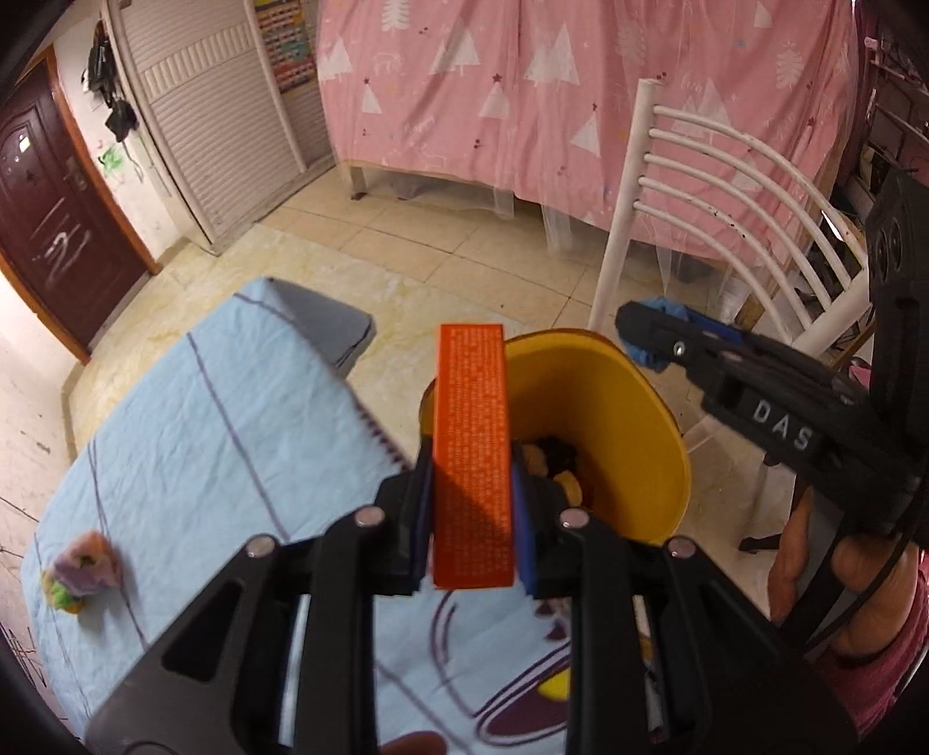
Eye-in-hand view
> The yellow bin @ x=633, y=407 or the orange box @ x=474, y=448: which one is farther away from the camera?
The yellow bin, it's more distant.
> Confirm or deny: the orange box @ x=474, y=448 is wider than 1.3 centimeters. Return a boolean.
True
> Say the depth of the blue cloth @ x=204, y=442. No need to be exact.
18 centimeters from the camera.
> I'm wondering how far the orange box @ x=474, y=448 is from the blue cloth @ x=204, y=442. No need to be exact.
Approximately 19 centimeters.
